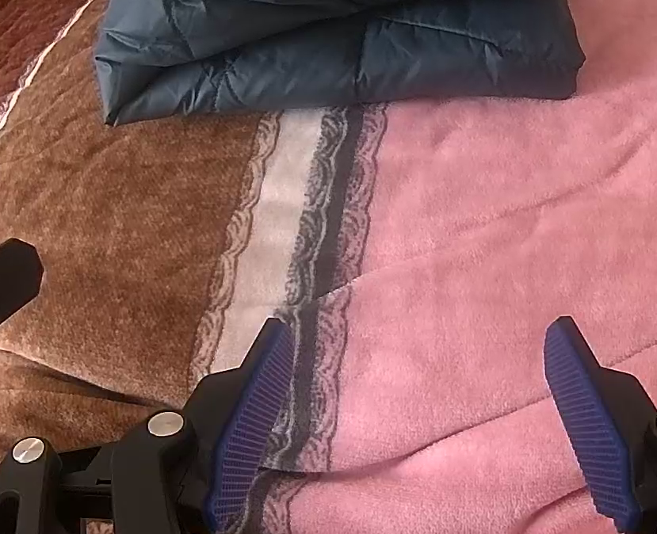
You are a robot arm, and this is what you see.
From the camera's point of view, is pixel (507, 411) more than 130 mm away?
Yes
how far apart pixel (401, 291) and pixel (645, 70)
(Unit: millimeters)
The actual distance between pixel (401, 291) and pixel (645, 70) is close to 190 mm.
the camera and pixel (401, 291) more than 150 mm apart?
Yes
